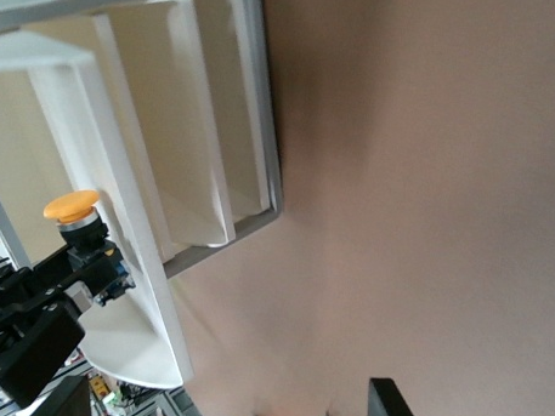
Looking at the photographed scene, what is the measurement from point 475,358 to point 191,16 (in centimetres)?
38.3

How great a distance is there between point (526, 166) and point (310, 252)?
29.1 cm

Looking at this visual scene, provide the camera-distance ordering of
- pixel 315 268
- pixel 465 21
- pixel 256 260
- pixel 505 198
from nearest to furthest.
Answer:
pixel 465 21 < pixel 505 198 < pixel 315 268 < pixel 256 260

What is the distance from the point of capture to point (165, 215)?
20.19 inches

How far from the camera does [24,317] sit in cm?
34.2

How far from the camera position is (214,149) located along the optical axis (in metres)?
0.46

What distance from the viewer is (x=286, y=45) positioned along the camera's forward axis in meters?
0.45

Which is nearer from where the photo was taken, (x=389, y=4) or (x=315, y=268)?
(x=389, y=4)

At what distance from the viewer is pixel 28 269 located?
0.37 metres

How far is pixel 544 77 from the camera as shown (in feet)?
0.93

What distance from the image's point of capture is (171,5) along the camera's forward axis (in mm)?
397

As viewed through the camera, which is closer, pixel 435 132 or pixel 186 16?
pixel 435 132

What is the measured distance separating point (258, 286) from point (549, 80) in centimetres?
51.5

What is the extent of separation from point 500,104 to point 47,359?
0.36 m

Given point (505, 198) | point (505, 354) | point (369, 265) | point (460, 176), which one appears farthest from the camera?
point (369, 265)

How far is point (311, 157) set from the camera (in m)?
0.49

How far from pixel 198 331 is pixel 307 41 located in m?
0.82

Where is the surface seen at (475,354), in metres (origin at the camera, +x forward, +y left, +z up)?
(0.413, -0.173, -0.129)

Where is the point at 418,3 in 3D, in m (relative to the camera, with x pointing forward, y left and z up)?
(0.330, -0.096, 0.140)

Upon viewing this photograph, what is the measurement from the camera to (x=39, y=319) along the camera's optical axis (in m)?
0.34

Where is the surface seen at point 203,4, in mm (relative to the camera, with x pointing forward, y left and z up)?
(427, 67, 184)

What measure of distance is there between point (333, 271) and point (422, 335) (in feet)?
0.40
